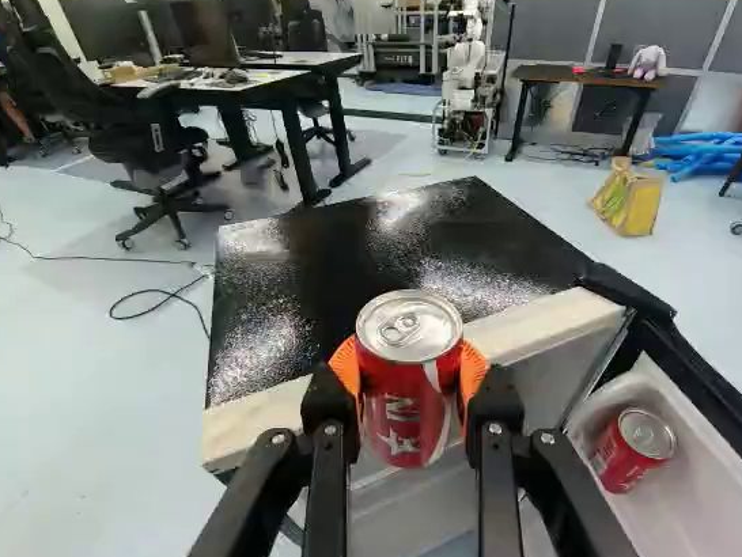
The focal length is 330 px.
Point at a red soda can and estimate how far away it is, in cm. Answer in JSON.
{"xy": [408, 330], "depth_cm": 17.1}
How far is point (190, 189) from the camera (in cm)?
232.4
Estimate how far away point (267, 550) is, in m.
0.11
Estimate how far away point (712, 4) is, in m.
2.25
